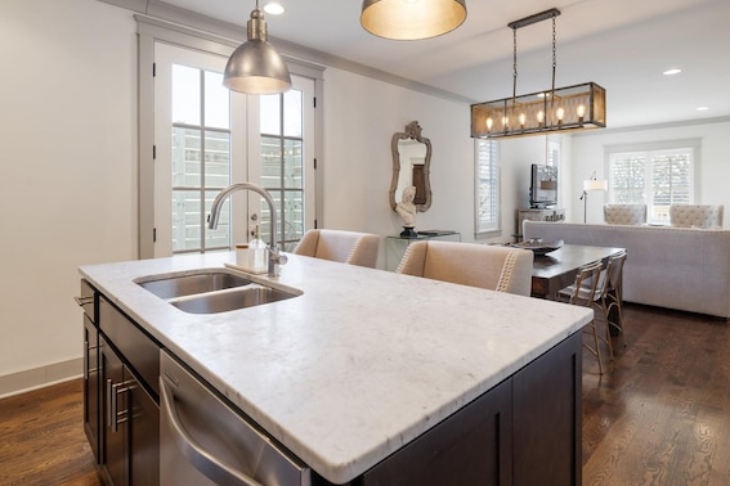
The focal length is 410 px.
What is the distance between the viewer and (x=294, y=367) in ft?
2.59

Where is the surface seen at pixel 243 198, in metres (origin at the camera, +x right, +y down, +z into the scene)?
(-1.06, -0.39, 3.57)

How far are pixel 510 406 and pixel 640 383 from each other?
2.44 metres

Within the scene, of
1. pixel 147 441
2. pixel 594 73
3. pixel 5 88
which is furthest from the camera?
pixel 594 73

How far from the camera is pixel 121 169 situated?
114 inches

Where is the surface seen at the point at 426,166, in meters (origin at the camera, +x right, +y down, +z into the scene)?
(0.79, -0.99, 5.30)

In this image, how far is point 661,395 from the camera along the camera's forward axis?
8.34 ft

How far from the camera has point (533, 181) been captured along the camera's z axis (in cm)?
737

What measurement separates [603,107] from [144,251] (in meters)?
3.91

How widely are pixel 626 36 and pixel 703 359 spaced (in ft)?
9.23

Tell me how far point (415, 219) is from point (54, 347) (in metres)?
3.72

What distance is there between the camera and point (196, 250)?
10.8 ft

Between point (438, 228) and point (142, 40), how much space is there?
392cm

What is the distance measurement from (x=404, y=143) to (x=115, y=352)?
420 cm

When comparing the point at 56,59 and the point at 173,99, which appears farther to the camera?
the point at 173,99

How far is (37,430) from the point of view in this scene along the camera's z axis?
7.11ft

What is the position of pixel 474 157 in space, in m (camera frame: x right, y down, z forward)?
(1.65, -1.30, 6.21)

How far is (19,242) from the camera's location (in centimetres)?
254

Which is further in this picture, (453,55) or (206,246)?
(453,55)

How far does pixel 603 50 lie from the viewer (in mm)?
4087

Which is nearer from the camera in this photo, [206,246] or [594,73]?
[206,246]

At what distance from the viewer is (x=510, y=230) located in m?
7.15

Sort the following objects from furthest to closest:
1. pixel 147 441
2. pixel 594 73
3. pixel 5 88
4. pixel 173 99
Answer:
pixel 594 73
pixel 173 99
pixel 5 88
pixel 147 441
